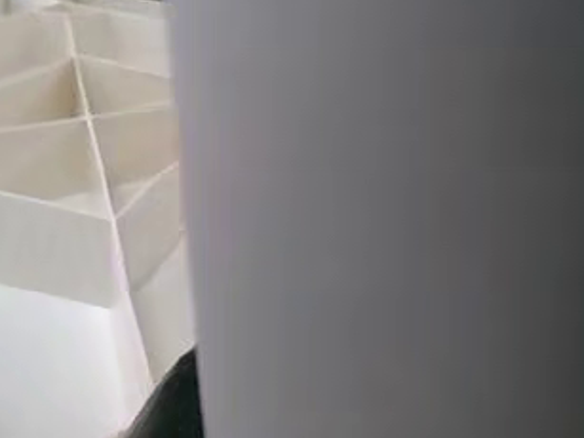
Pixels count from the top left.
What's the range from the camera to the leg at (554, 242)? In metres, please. 0.049 m
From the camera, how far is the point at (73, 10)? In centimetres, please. 54.8 cm
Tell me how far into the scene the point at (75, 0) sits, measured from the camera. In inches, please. 22.8 in
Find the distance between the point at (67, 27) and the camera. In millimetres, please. 522 mm
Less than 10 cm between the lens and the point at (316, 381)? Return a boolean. true
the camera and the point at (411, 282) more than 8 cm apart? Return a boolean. false
